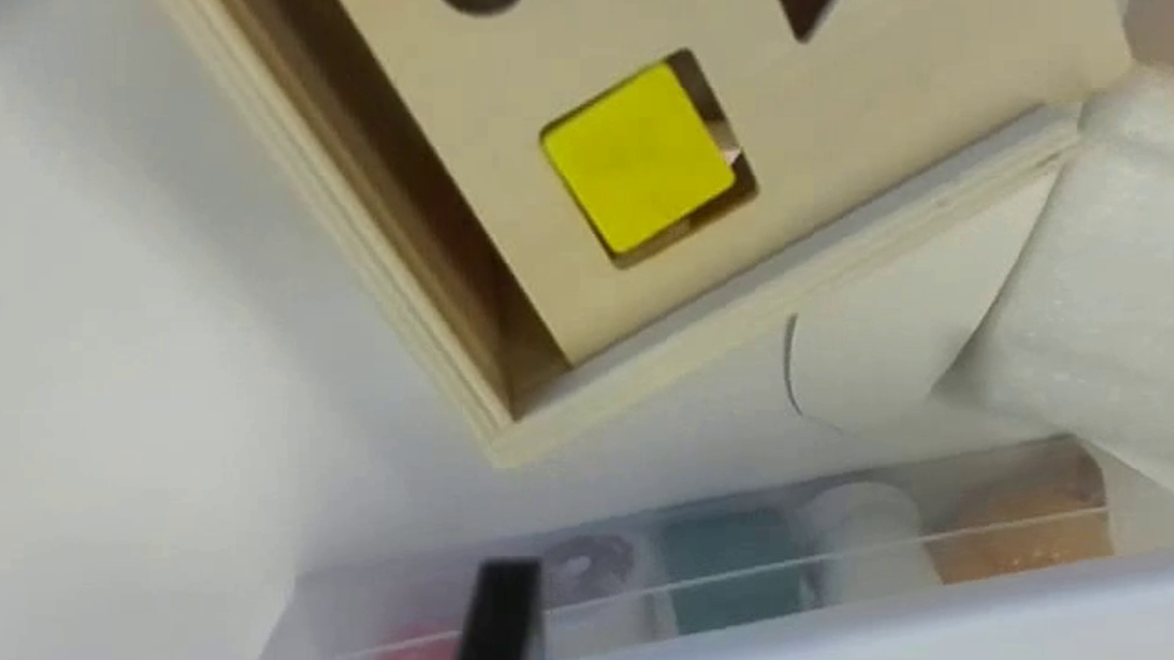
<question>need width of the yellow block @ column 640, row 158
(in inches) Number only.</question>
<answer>1.2</answer>
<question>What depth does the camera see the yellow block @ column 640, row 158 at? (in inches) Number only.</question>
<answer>10.8</answer>
